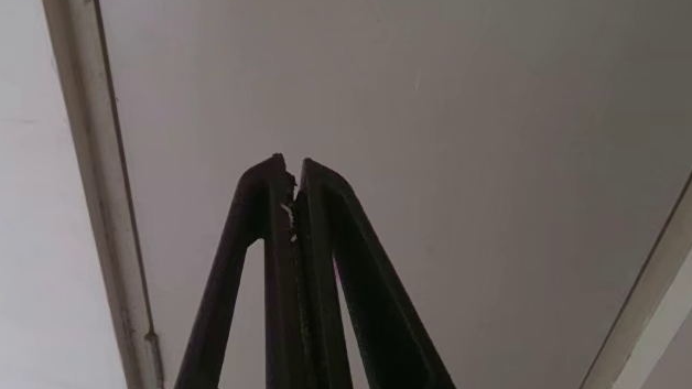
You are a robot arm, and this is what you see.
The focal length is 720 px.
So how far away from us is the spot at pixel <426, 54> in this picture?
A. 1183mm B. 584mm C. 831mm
B
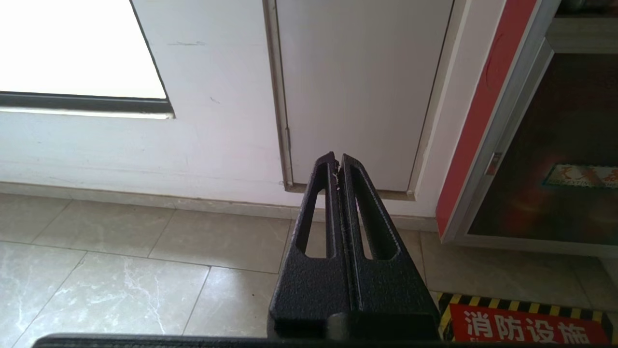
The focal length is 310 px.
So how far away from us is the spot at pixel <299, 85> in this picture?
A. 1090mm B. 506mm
A
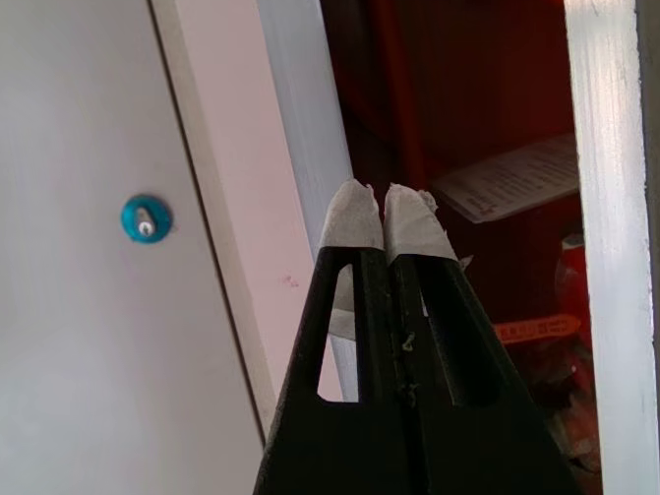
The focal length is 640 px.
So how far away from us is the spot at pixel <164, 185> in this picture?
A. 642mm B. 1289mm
A
